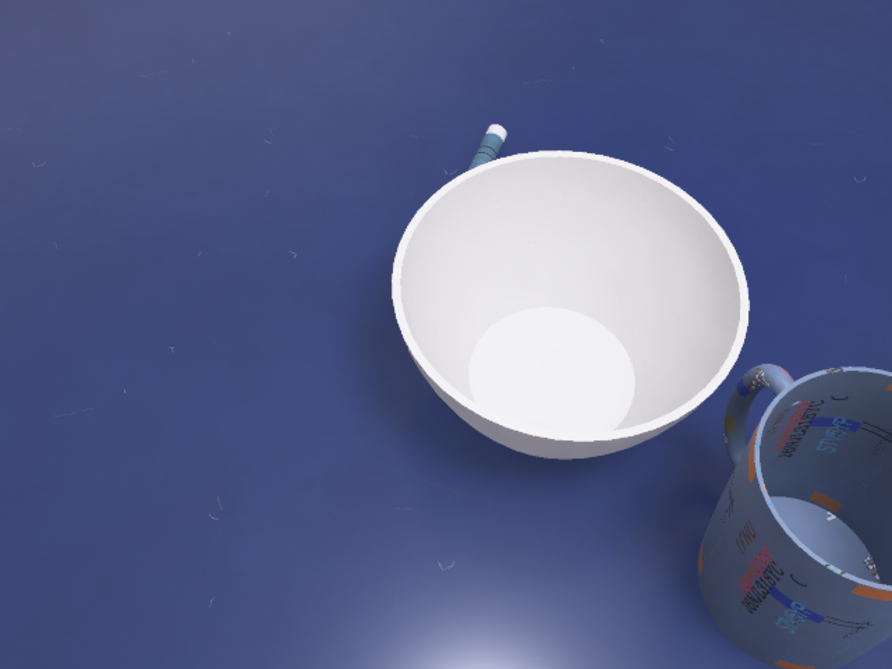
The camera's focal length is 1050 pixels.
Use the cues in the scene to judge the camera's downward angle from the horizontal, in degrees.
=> 57
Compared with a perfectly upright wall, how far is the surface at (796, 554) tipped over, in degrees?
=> 1
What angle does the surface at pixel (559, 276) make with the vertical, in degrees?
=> 28
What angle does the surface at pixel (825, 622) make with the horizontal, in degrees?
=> 89
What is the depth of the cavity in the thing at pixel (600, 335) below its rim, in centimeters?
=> 8
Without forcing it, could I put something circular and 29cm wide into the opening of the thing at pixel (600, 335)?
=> No.
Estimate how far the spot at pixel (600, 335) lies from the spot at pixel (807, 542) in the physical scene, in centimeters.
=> 15
